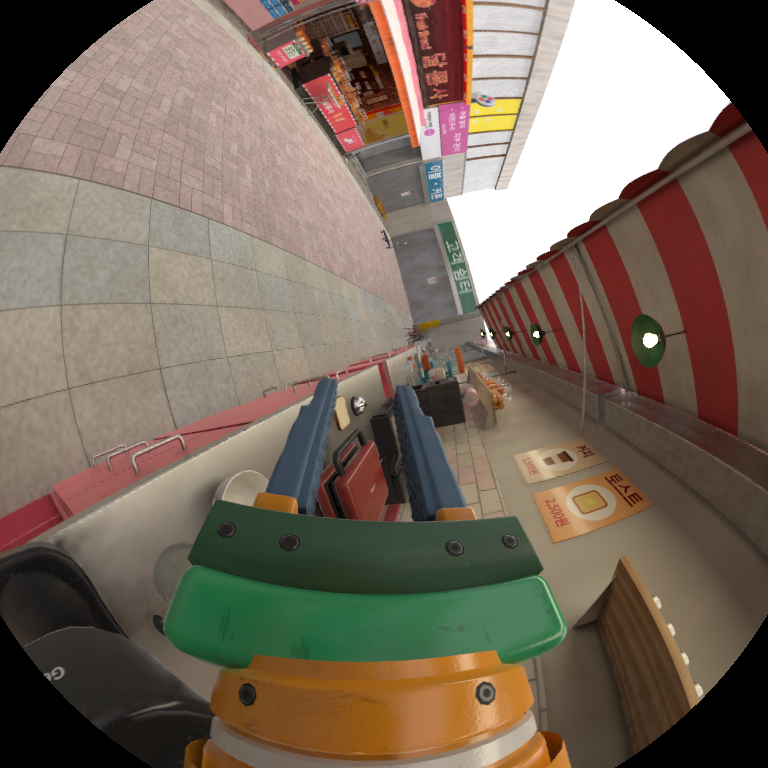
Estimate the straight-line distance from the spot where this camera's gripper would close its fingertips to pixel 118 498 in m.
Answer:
0.37

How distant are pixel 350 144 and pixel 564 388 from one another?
799.6cm

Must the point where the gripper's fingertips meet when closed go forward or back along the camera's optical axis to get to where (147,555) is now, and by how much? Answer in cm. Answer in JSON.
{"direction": "forward", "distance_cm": 4.8}

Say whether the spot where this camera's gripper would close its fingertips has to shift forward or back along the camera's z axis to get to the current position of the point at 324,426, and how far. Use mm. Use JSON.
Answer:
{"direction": "back", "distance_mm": 55}

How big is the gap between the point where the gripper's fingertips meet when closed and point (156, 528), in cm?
38.3

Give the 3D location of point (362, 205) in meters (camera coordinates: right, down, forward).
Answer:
(-0.666, -5.530, 7.090)

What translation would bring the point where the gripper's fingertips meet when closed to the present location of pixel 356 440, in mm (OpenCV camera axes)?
(-99, 221, 897)

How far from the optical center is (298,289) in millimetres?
2551

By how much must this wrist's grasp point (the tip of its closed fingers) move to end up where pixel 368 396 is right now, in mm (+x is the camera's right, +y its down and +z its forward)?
(-65, 55, 1163)

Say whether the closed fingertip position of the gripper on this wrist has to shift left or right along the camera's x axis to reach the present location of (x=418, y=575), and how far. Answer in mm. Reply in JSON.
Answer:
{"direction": "right", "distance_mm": 18}

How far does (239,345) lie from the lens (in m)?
1.62

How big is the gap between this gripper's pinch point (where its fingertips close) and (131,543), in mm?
389

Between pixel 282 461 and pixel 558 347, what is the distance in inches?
116.74

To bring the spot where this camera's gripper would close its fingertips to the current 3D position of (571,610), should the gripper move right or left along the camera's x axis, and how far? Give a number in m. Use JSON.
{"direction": "right", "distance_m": 0.559}

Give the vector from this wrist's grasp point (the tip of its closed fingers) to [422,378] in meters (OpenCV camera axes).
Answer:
(0.538, -0.082, 3.503)

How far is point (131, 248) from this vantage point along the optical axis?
80.4 cm

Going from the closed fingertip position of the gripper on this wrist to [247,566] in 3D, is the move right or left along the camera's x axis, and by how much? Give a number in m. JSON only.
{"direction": "left", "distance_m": 0.016}

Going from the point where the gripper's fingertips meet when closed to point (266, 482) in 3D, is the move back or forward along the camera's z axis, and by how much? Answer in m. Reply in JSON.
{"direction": "forward", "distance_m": 0.281}

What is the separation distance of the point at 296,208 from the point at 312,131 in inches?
127.61

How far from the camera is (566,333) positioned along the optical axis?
2029 millimetres
